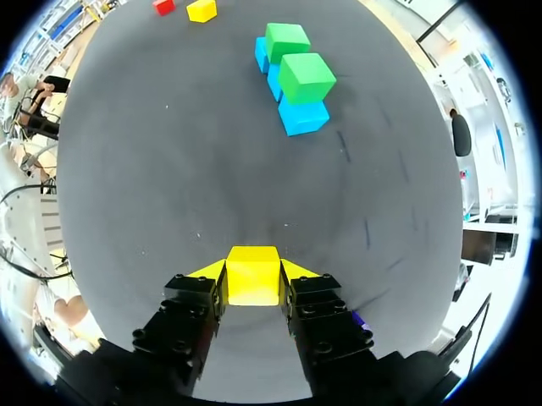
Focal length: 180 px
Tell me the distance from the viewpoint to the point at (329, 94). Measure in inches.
about 6.2 in
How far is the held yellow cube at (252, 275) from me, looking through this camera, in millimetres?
about 91 mm
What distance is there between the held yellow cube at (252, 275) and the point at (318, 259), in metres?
about 0.085 m
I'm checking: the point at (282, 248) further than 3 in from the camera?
yes
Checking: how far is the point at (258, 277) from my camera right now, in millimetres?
about 91 mm
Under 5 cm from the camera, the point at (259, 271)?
no
